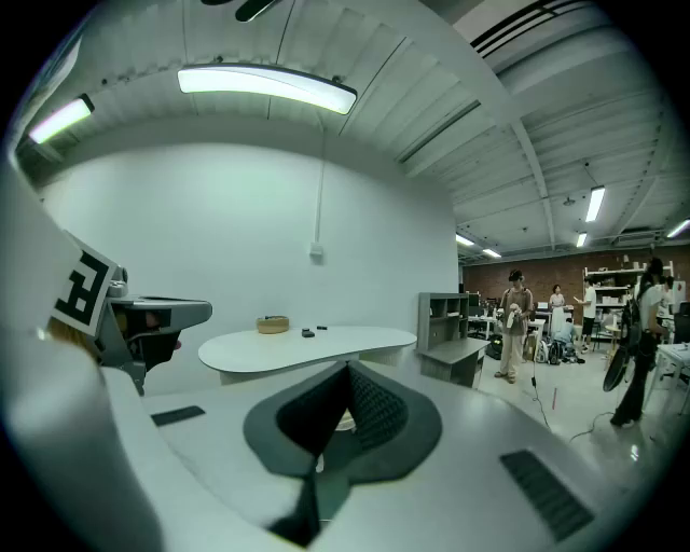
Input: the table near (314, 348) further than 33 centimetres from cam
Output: yes
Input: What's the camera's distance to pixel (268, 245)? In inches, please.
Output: 42.2 inches
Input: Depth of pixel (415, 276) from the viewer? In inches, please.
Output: 65.5 inches
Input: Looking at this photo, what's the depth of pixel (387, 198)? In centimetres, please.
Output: 154.3 centimetres
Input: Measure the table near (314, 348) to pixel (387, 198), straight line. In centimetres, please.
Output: 151.3 centimetres
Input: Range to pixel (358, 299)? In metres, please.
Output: 1.358 metres
